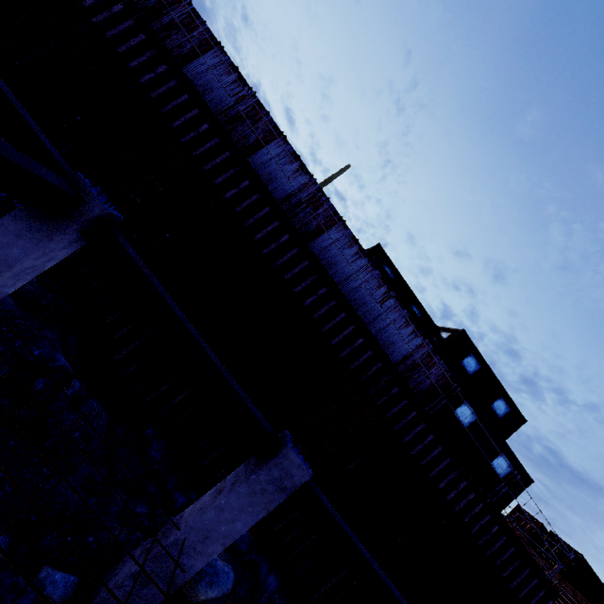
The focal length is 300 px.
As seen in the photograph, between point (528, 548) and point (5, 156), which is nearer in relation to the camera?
point (5, 156)

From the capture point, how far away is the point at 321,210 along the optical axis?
11938mm

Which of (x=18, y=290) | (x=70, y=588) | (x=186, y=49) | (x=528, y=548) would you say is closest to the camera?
(x=70, y=588)

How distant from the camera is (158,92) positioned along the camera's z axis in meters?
8.77

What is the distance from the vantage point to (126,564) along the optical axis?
4.62 metres

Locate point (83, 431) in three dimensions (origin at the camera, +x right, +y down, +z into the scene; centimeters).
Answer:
(-480, 285, 663)

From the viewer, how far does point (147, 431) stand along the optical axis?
332 inches

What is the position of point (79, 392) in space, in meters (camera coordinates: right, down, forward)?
(-4.93, 2.00, 6.70)

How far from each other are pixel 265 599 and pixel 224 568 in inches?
144

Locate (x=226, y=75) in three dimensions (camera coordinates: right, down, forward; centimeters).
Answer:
(-284, -860, 1144)

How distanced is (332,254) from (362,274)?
1.47m

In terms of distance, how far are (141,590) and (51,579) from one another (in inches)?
47.6

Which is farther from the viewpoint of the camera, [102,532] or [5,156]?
[102,532]

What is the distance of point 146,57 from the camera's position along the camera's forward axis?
8.72 metres

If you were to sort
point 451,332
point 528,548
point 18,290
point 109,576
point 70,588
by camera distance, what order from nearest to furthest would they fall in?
point 70,588 < point 109,576 < point 18,290 < point 451,332 < point 528,548

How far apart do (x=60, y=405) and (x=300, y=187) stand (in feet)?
32.7

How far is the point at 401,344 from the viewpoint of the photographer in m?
12.4

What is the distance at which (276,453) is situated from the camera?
4.66 metres

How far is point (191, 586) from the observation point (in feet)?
18.4

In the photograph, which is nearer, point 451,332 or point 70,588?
point 70,588

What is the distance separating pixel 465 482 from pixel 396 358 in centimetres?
465

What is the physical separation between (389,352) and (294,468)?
336 inches

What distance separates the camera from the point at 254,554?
8594 millimetres
